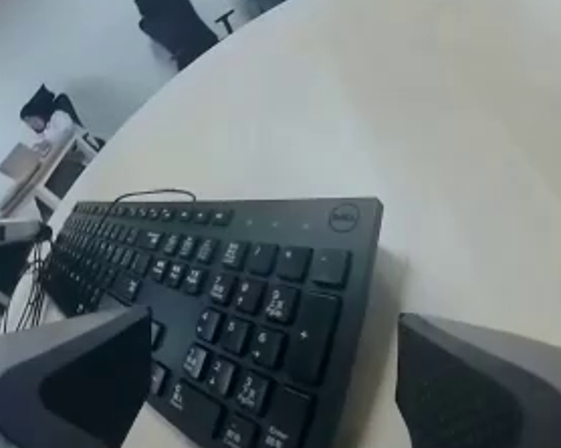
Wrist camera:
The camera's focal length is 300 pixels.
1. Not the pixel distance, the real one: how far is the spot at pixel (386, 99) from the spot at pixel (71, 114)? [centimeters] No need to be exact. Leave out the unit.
265
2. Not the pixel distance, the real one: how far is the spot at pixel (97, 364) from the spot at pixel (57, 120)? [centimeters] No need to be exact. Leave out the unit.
261
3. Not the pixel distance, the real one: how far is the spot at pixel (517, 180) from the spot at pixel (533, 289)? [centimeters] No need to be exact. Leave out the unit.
5
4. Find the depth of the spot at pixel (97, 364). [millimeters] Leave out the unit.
70
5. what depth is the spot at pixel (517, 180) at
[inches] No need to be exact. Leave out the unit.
5
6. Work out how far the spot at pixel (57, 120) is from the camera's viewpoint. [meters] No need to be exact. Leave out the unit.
1.92
